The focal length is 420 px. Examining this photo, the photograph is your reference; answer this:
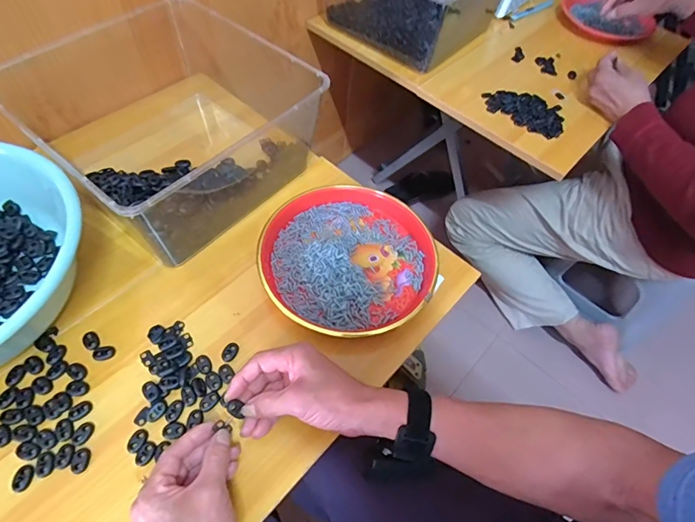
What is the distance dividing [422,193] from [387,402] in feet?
3.230

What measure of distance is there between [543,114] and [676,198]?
0.230 metres

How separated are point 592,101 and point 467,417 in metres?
0.620

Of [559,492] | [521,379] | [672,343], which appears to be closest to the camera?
[559,492]

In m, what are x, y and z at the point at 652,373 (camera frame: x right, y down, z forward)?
(0.818, 0.302, 1.132)

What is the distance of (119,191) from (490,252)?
2.386 ft

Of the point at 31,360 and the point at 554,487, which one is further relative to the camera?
the point at 31,360

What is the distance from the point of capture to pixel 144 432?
416 millimetres

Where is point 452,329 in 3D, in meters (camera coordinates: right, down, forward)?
(0.249, 0.162, 1.000)

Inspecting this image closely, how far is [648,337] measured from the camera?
3.693 ft

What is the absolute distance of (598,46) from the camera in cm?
80.6

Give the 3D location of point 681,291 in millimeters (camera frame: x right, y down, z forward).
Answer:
(838, 76, 1056)

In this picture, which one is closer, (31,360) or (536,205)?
(31,360)

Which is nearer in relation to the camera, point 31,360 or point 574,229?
point 31,360

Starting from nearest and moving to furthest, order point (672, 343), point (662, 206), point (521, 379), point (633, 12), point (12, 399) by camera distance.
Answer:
point (12, 399)
point (662, 206)
point (633, 12)
point (521, 379)
point (672, 343)

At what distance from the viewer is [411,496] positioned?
1.348 ft

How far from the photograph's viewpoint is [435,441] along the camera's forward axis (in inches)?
15.06

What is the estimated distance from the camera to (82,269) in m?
0.498

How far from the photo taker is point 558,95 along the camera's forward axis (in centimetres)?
74.1

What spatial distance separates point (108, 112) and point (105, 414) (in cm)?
45.2

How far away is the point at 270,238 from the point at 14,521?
0.362m

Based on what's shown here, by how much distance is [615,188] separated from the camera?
751 mm

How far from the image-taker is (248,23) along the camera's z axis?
717mm
